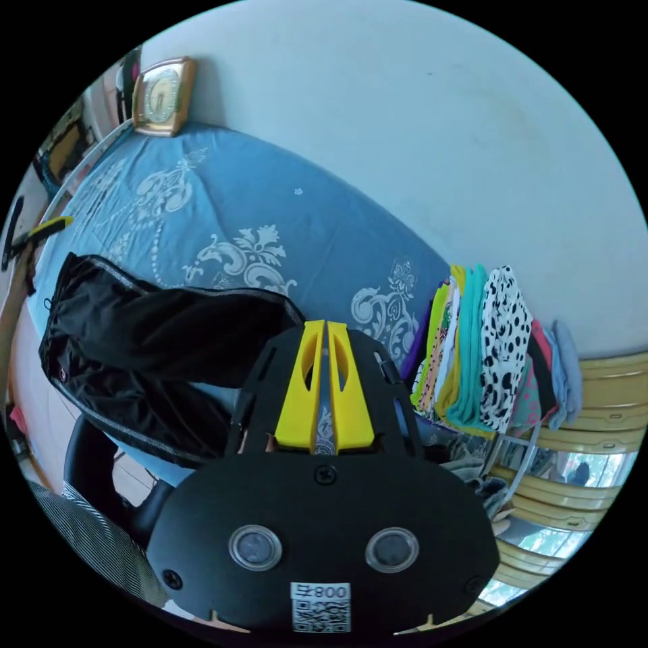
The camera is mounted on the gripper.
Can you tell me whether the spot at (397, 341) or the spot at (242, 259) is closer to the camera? the spot at (242, 259)
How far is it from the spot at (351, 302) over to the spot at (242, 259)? 368 mm
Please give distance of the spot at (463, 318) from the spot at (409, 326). 244 mm
